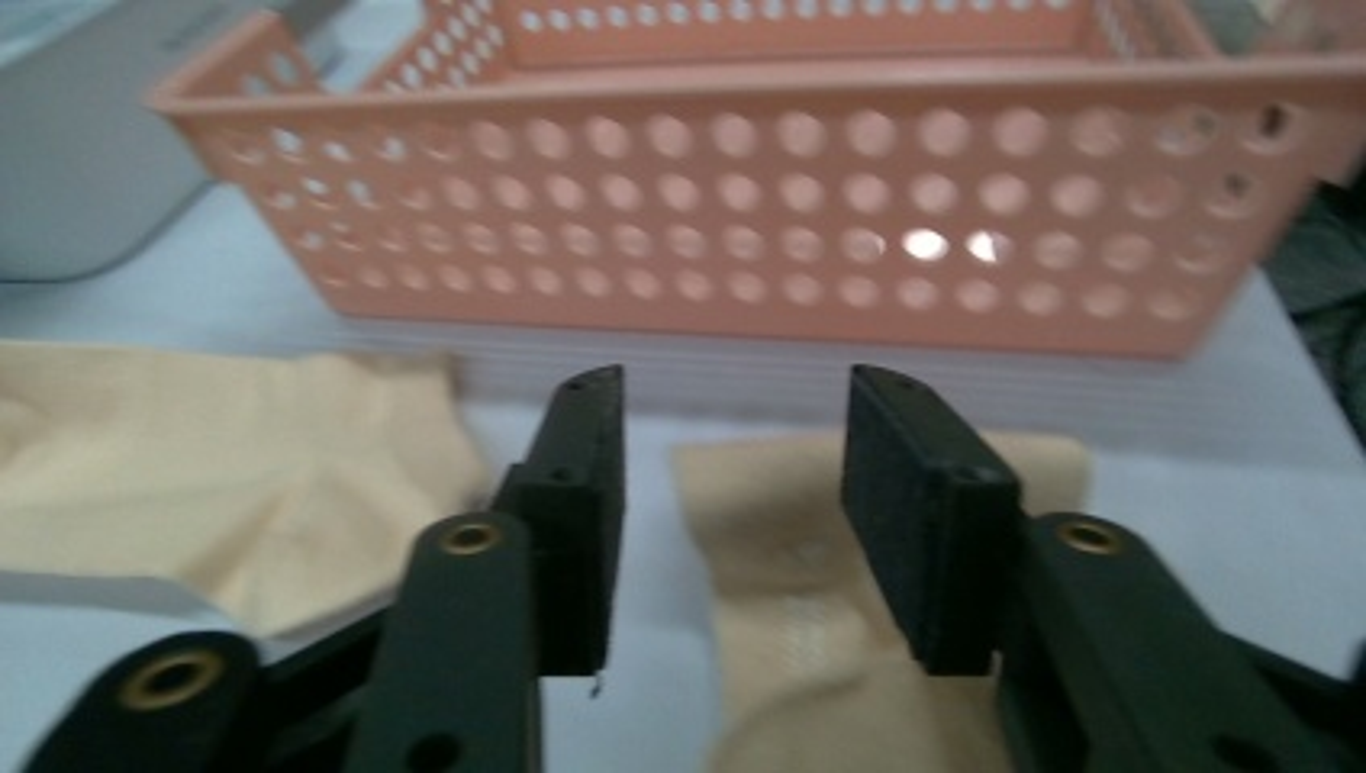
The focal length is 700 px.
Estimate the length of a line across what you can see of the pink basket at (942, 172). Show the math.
Physical size ≈ 27.2 cm
Edge pixels: (223, 178), (1341, 178)
Size in pixels = 1341 - 223 = 1118 px
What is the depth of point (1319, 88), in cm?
12.6
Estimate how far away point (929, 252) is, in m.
0.172
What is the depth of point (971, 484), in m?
0.071
